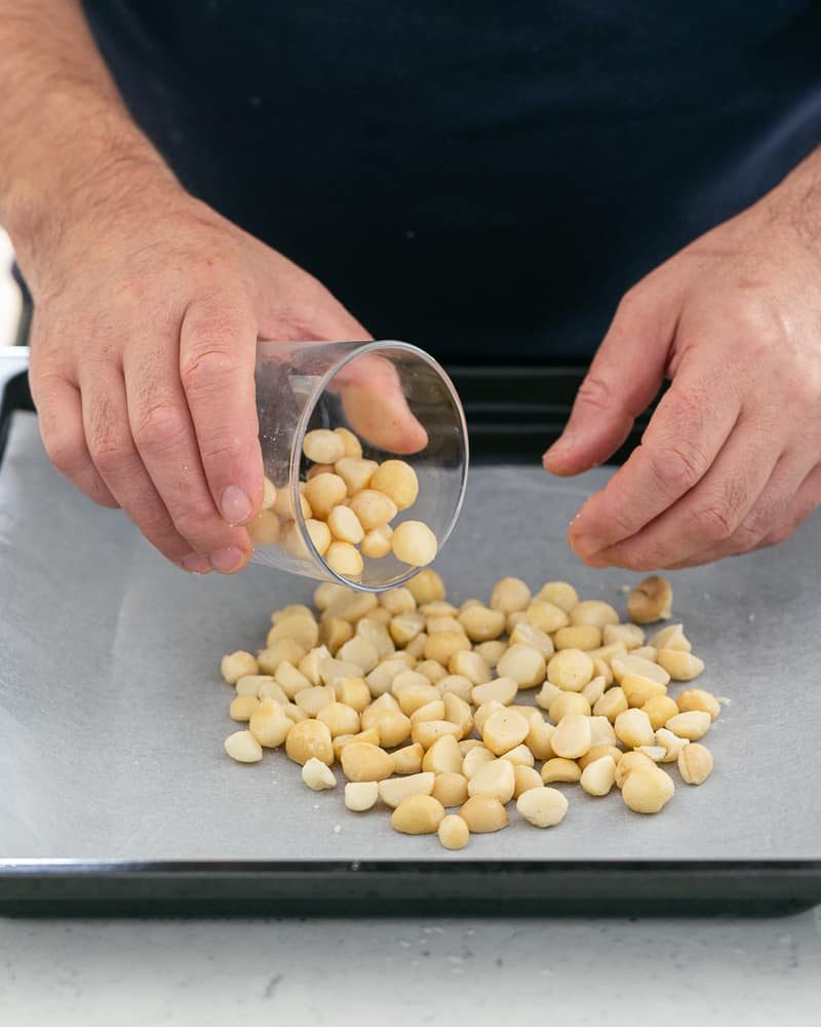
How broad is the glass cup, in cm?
7cm
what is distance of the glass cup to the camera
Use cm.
68cm
